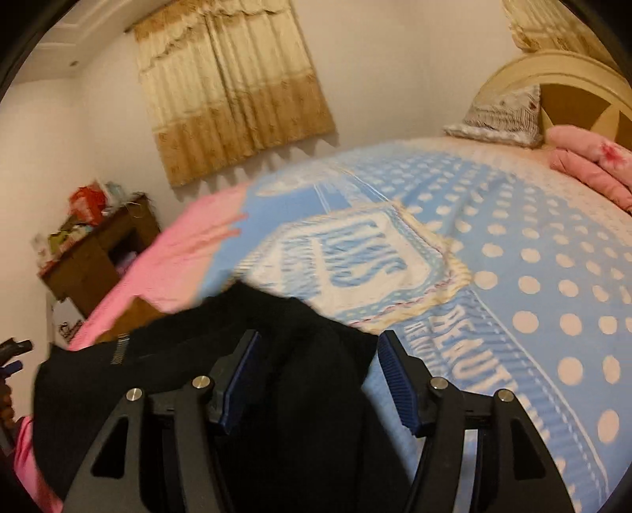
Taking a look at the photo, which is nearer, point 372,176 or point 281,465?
point 281,465

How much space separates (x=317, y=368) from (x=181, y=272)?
0.396 meters

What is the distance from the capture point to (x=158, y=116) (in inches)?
54.17

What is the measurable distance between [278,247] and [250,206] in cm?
34.8

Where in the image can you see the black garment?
[277, 395]

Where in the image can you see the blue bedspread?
(533, 257)

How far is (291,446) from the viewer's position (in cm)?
12.3

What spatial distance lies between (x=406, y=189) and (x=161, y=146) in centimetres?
201.9

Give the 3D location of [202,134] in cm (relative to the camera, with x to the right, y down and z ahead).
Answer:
(-91.1, -108.5, 154.6)

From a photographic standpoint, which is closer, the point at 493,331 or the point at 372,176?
the point at 493,331

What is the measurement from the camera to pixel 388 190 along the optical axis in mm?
497

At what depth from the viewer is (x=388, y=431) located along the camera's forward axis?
135 millimetres

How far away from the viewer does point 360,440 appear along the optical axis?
0.416 ft

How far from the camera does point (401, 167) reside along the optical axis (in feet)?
2.116

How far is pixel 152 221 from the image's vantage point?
179.9cm

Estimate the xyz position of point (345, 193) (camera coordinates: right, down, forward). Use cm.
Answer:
(6.5, -18.8, 56.0)

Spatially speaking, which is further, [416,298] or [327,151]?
[327,151]

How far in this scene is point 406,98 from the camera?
156.4 centimetres

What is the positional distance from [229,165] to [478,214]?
1.918m
